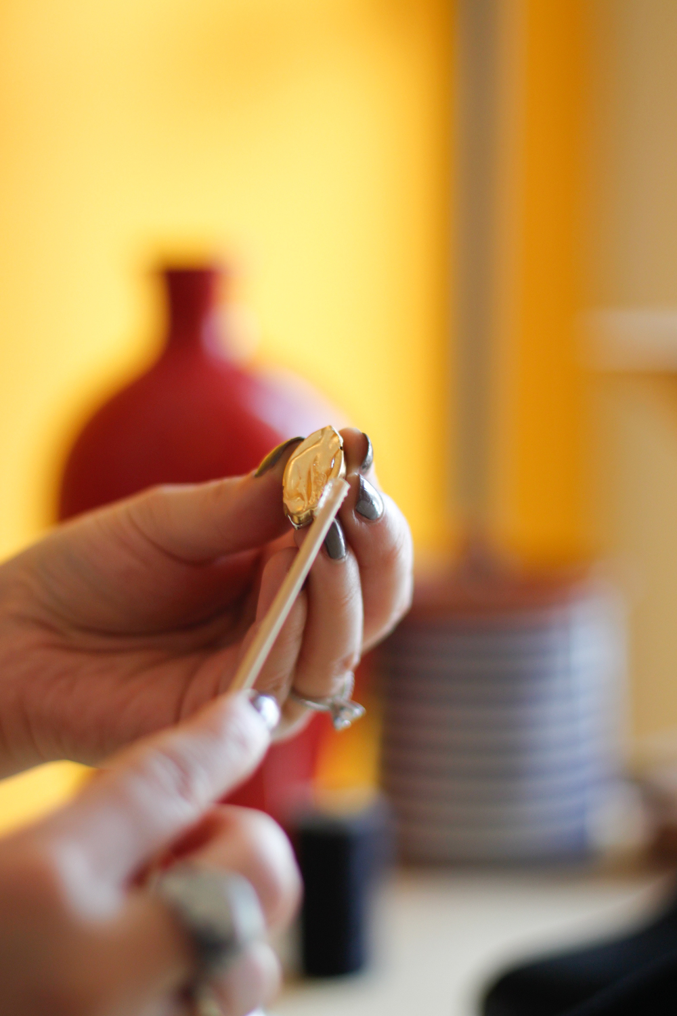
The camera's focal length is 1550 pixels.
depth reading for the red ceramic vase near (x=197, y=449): 70.9 cm
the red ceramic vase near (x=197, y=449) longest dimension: 26.0 cm
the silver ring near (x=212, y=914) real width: 1.9 cm
